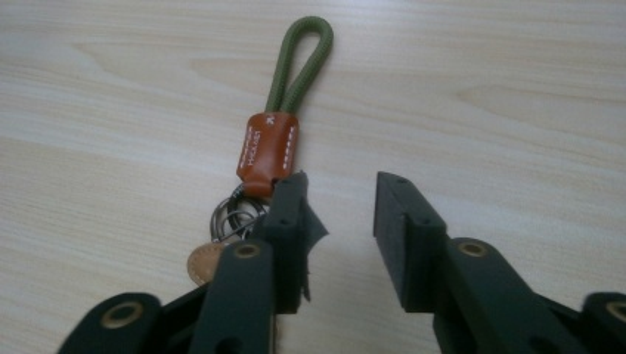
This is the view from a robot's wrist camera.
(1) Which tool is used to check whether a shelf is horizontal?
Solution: a spirit level
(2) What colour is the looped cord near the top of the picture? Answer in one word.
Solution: Green
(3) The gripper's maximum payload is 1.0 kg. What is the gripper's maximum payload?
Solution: The gripper's maximum payload is 1.0 kg.
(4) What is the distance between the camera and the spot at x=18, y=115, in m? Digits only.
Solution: 0.184
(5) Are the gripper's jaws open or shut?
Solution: The gripper's jaws are open.
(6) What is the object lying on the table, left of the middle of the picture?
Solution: a keychain
